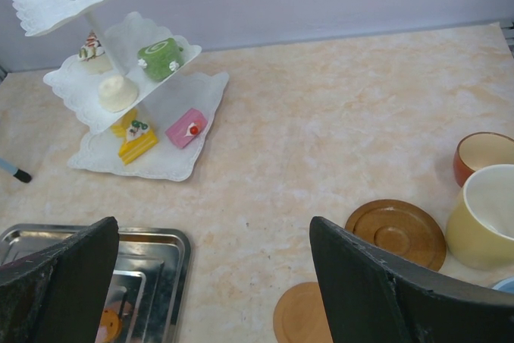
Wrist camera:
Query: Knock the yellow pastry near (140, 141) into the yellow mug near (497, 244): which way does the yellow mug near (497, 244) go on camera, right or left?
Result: right
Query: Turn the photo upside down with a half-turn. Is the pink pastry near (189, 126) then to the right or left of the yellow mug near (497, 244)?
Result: right
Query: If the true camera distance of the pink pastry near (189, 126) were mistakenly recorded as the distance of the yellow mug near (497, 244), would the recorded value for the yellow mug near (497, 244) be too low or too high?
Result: too high
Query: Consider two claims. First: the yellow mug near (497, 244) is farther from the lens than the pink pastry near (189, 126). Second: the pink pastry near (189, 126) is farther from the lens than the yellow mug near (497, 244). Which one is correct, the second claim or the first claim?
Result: the second claim
